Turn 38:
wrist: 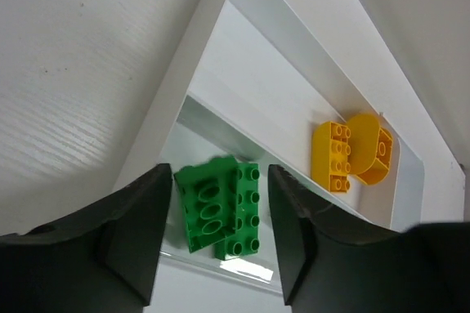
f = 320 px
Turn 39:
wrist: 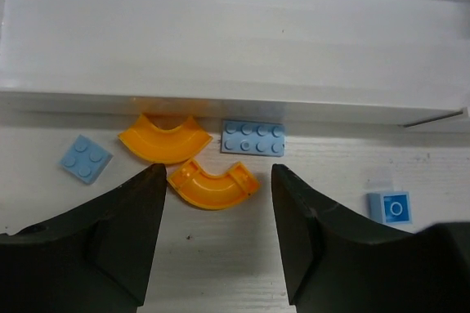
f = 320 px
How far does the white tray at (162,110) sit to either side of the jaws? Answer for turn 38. The left/right displacement of the white tray at (162,110) relative to the tool tip is 3.4 cm left.
